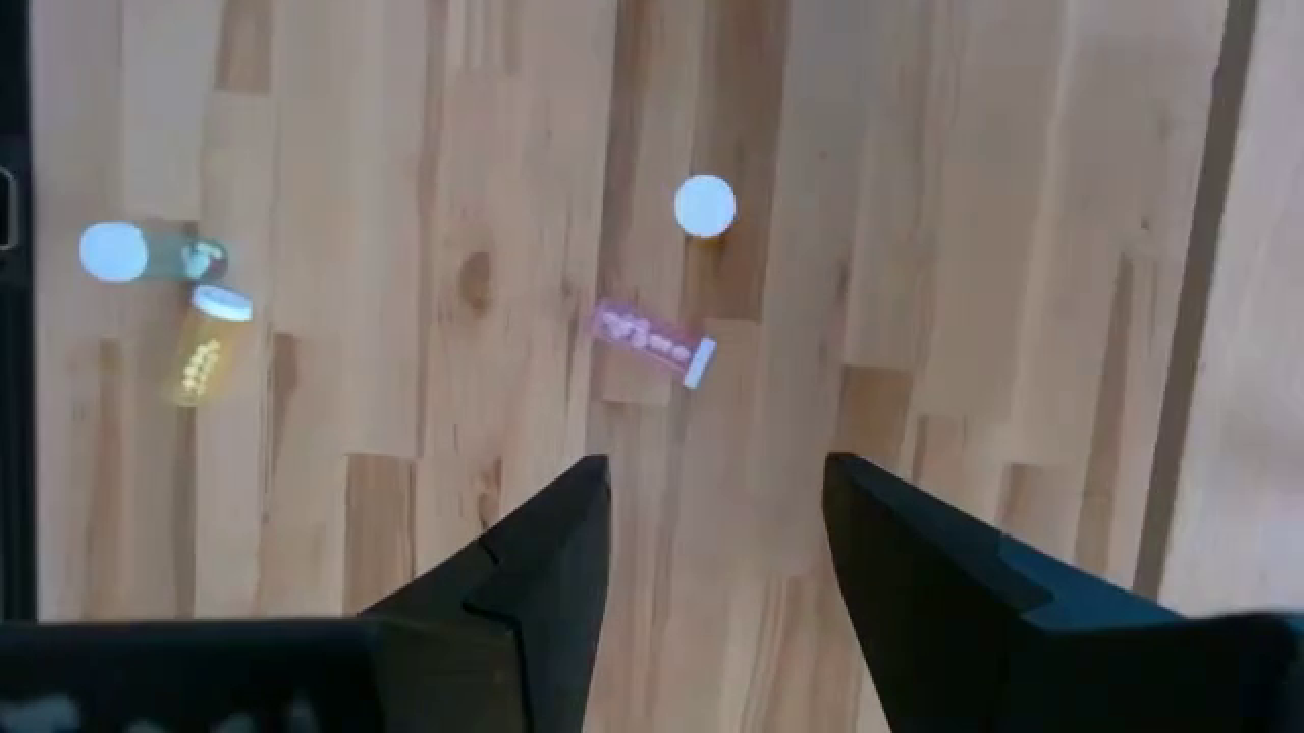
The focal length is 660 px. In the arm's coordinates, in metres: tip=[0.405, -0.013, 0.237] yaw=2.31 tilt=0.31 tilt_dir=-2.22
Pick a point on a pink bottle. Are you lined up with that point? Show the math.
Pink bottle: at (626, 328)
Where the gripper would land: (713, 378)
Offset right in the picture: about -0.045 m
Offset up in the picture: about 0.026 m
Picture right, in the arm's axes = (cos(yaw), sin(yaw)) = (cos(2.31), sin(2.31)) = (-0.674, 0.739)
Picture up, in the arm's axes = (-sin(yaw), cos(yaw)) = (-0.739, -0.674)
Move = offset right * picture right + offset up * picture up = -0.045 * (-0.674, 0.739) + 0.026 * (-0.739, -0.674) = (0.011, -0.051) m
New position = tip + move = (0.405, -0.013) + (0.011, -0.051) = (0.416, -0.064) m
Distance to move = sqrt(0.011^2 + (-0.051)^2) = 0.052 m
Lined up (within 0.02 m)? 0.052 >= 0.02, so no
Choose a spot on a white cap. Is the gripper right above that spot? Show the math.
White cap: at (703, 200)
Where the gripper would land: (713, 378)
Offset right in the picture: about -0.005 m
Offset up in the picture: about 0.080 m
Picture right, in the arm's axes = (cos(yaw), sin(yaw)) = (cos(2.31), sin(2.31)) = (-0.674, 0.739)
Picture up, in the arm's axes = (-sin(yaw), cos(yaw)) = (-0.739, -0.674)
Move = offset right * picture right + offset up * picture up = -0.005 * (-0.674, 0.739) + 0.080 * (-0.739, -0.674) = (-0.056, -0.058) m
New position = tip + move = (0.405, -0.013) + (-0.056, -0.058) = (0.349, -0.071) m
Distance to move = sqrt((-0.056)^2 + (-0.058)^2) = 0.081 m
Lined up (within 0.02 m)? 0.081 >= 0.02, so no
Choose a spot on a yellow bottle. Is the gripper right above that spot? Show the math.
Yellow bottle: at (219, 316)
Where the gripper would land: (713, 378)
Offset right in the picture: about -0.270 m
Offset up in the picture: about 0.034 m
Picture right, in the arm's axes = (cos(yaw), sin(yaw)) = (cos(2.31), sin(2.31)) = (-0.674, 0.739)
Picture up, in the arm's axes = (-sin(yaw), cos(yaw)) = (-0.739, -0.674)
Move = offset right * picture right + offset up * picture up = -0.270 * (-0.674, 0.739) + 0.034 * (-0.739, -0.674) = (0.157, -0.222) m
New position = tip + move = (0.405, -0.013) + (0.157, -0.222) = (0.562, -0.235) m
Distance to move = sqrt(0.157^2 + (-0.222)^2) = 0.272 m
Lined up (within 0.02 m)? 0.272 >= 0.02, so no
